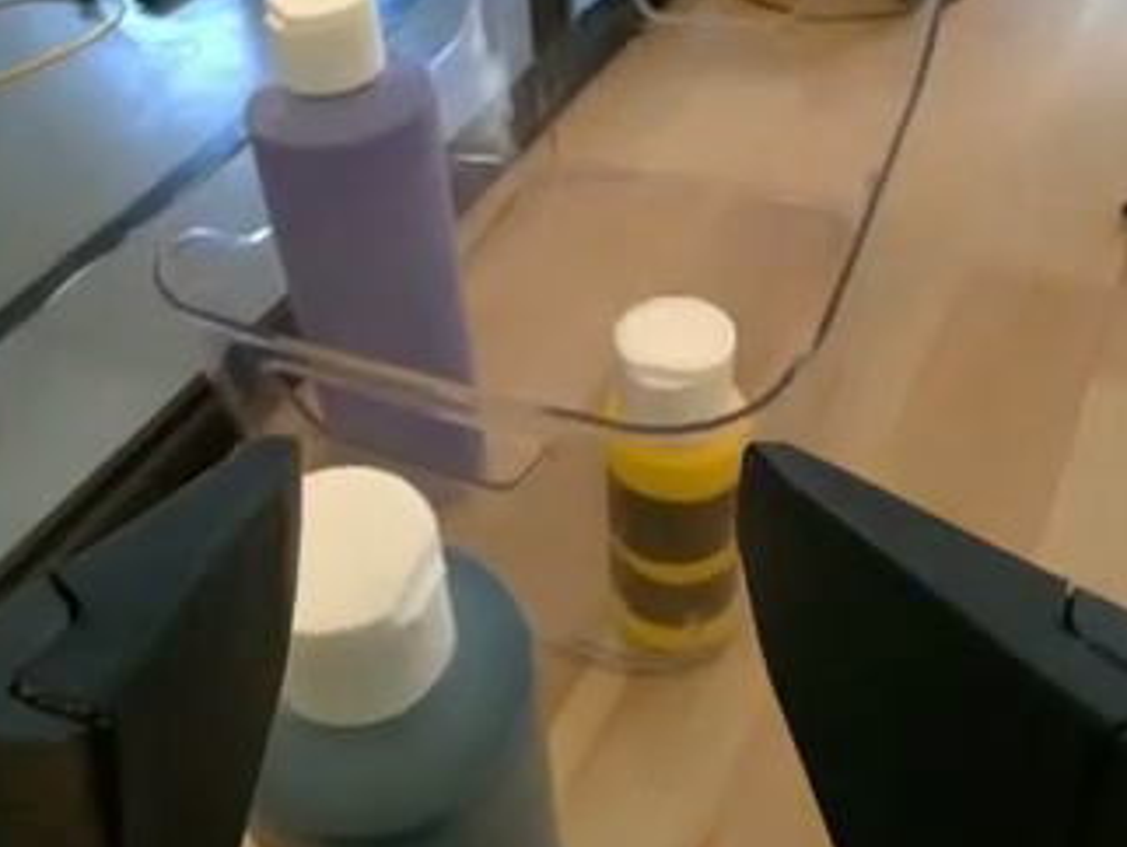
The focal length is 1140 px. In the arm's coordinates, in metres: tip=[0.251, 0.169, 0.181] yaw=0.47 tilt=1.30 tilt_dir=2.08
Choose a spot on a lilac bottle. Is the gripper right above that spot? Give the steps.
Lilac bottle: at (372, 246)
Spot straight below the gripper: below the picture
Error right in the picture: about -0.032 m
Error up in the picture: about 0.169 m
Picture right, in the arm's axes = (cos(yaw), sin(yaw)) = (cos(0.47), sin(0.47)) = (0.892, 0.453)
Picture up, in the arm's axes = (-sin(yaw), cos(yaw)) = (-0.453, 0.892)
Move = error right * picture right + error up * picture up = -0.032 * (0.892, 0.453) + 0.169 * (-0.453, 0.892) = (-0.105, 0.136) m
Goal = tip + move = (0.251, 0.169) + (-0.105, 0.136) = (0.146, 0.305) m
Length of the move = sqrt((-0.105)^2 + 0.136^2) = 0.172 m
Lined up (within 0.02 m)? 0.172 >= 0.02, so no
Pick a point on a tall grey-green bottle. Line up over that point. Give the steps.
Tall grey-green bottle: at (397, 705)
Spot straight below the gripper: below the picture
Error right in the picture: about -0.019 m
Error up in the picture: about 0.012 m
Picture right, in the arm's axes = (cos(yaw), sin(yaw)) = (cos(0.47), sin(0.47)) = (0.892, 0.453)
Picture up, in the arm's axes = (-sin(yaw), cos(yaw)) = (-0.453, 0.892)
Move = error right * picture right + error up * picture up = -0.019 * (0.892, 0.453) + 0.012 * (-0.453, 0.892) = (-0.022, 0.002) m
Goal = tip + move = (0.251, 0.169) + (-0.022, 0.002) = (0.229, 0.171) m
Length of the move = sqrt((-0.022)^2 + 0.002^2) = 0.022 m
Lined up before moving (within 0.02 m)? 0.022 >= 0.02, so no
